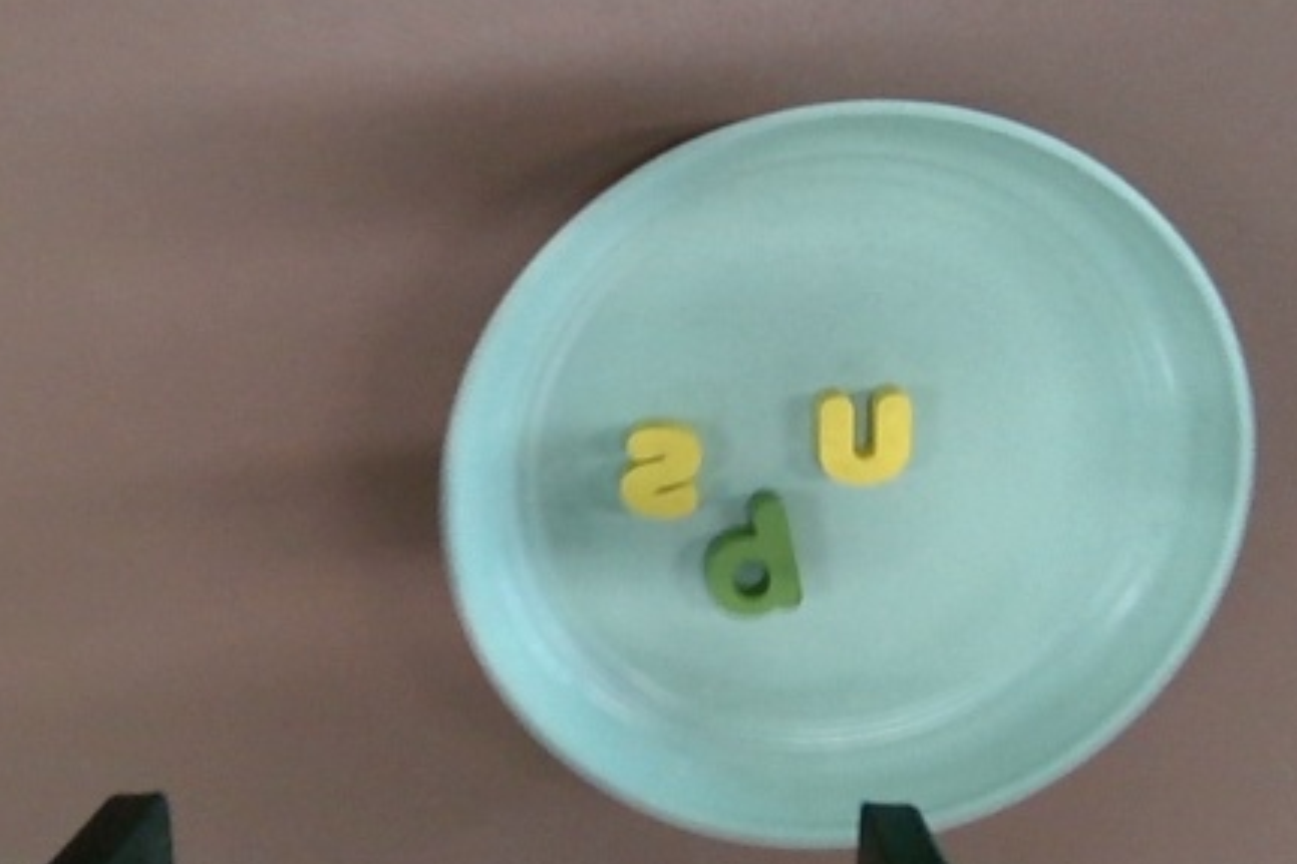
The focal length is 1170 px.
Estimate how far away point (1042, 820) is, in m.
0.34
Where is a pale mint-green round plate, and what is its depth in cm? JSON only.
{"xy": [1006, 597], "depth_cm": 31.4}
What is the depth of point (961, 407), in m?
0.30
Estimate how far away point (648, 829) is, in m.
0.35
